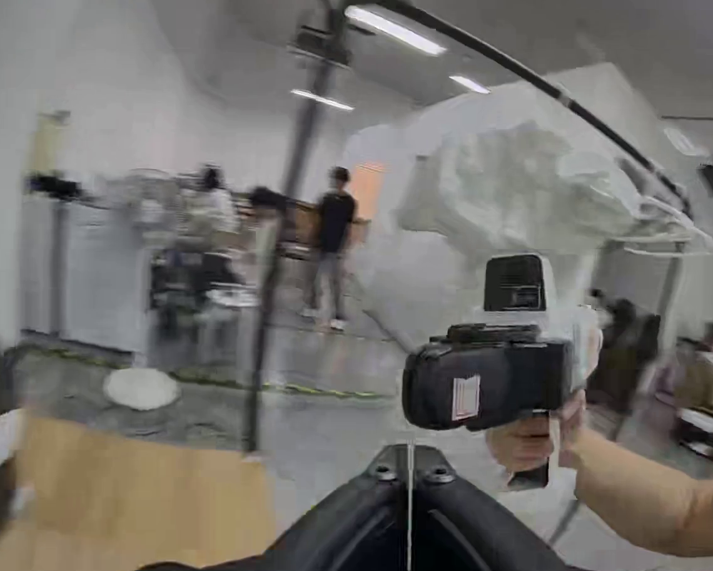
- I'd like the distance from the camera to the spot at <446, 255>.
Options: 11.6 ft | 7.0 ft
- 11.6 ft
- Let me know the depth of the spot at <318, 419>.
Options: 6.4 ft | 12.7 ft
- 6.4 ft
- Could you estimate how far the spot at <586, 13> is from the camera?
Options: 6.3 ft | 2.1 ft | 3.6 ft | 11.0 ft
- 11.0 ft
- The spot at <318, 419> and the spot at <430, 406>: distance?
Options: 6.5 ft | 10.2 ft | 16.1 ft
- 6.5 ft
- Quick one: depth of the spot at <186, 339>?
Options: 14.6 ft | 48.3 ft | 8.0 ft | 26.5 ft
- 8.0 ft
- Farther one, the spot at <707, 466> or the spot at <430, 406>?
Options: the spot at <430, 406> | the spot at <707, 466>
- the spot at <707, 466>
